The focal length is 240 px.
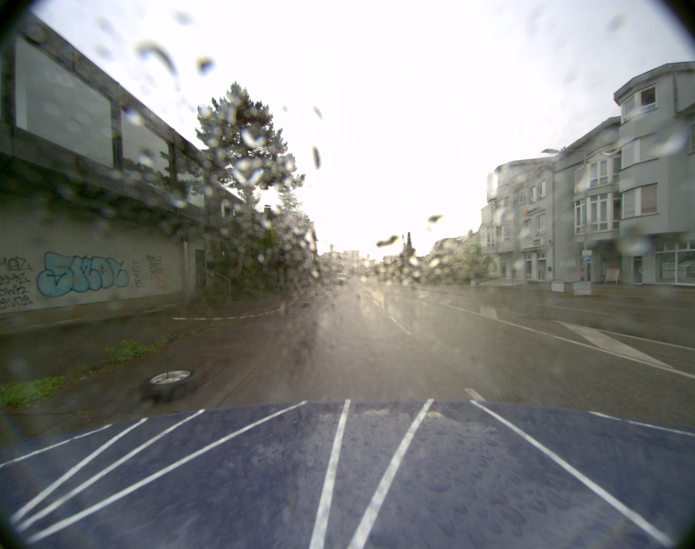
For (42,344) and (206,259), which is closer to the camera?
(42,344)

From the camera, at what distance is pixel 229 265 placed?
16.0 metres

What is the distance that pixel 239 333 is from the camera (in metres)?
7.26

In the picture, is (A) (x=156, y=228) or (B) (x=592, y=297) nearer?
(A) (x=156, y=228)

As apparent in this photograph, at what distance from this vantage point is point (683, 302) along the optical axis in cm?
1060

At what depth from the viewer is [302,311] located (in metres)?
11.5

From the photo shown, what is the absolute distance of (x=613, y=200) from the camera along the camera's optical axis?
15.8 metres

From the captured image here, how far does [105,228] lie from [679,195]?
26.6 meters

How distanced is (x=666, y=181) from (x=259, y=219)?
23468 millimetres

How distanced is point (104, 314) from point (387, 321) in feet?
32.0

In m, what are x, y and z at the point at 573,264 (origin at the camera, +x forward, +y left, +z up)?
(18.56, -17.11, 0.93)

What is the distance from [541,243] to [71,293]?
28.2 metres

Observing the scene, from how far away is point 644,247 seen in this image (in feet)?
50.5

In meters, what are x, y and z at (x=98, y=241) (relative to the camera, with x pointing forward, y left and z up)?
(8.18, 8.38, 1.20)

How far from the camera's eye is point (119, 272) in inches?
352

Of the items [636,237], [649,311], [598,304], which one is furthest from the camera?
[636,237]

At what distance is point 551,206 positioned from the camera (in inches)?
766

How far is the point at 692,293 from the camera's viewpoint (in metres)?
12.6

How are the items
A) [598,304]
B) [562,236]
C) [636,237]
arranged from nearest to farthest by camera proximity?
[598,304] → [636,237] → [562,236]

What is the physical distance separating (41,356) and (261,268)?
49.0ft

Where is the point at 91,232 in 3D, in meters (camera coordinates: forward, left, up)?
(7.98, 8.41, 1.47)

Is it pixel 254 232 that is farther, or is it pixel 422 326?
pixel 254 232

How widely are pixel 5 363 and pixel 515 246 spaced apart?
3078 cm
